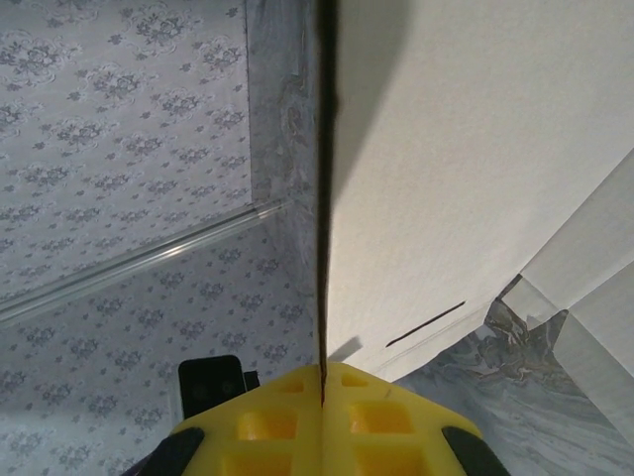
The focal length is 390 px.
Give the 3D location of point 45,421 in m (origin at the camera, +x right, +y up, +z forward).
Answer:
(-0.489, -0.328, 0.685)

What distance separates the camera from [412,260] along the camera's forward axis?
117mm

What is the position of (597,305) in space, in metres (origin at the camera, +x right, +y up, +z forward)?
(0.133, -0.032, 0.183)

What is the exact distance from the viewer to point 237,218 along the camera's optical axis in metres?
0.866

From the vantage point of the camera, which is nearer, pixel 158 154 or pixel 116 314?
pixel 158 154

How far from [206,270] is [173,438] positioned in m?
0.803

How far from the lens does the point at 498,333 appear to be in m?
0.260

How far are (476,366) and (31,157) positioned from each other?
1.810 feet

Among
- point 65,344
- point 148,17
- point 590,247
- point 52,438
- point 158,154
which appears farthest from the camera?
point 65,344

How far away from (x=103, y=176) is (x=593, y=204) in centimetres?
59.9

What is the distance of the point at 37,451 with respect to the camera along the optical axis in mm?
667

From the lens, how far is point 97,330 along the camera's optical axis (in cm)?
75.5

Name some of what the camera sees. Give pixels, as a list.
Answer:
- thin white panel (475, 178)

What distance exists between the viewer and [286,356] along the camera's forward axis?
2.576 feet

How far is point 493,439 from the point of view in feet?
1.059

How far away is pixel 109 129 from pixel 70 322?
0.453m

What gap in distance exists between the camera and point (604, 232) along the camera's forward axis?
0.165 meters
